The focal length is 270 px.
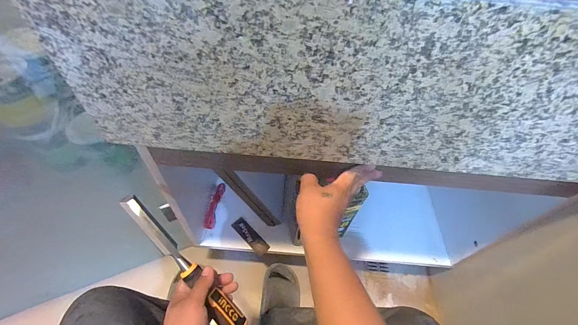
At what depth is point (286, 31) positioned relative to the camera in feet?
0.821

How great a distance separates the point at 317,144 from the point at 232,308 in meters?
0.289

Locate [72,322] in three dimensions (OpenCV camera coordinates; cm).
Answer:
(-30.3, 22.3, 38.1)

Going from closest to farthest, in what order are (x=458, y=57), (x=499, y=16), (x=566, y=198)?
(x=499, y=16) < (x=458, y=57) < (x=566, y=198)

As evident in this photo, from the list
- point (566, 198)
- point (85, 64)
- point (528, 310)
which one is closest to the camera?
point (85, 64)

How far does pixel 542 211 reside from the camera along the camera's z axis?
586 millimetres

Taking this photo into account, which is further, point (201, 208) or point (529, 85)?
point (201, 208)

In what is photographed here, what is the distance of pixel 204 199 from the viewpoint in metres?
0.934

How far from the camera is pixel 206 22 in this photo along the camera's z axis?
24.8 cm

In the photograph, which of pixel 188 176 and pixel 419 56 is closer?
pixel 419 56

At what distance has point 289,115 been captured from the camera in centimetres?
33.5

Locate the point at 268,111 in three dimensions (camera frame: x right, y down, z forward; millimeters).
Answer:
(-25, -62, 332)

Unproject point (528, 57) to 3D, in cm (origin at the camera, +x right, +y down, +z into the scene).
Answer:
(22.7, -10.0, 25.8)

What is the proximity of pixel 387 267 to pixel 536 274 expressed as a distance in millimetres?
457

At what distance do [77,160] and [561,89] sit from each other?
1378mm

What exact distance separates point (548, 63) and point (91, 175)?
4.468ft

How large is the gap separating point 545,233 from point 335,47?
648mm

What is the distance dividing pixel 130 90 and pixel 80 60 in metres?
0.052

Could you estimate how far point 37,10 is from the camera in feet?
0.818

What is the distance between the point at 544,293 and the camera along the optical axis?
574mm

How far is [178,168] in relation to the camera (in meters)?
0.891

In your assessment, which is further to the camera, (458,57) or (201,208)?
(201,208)

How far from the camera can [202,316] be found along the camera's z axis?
1.203 feet
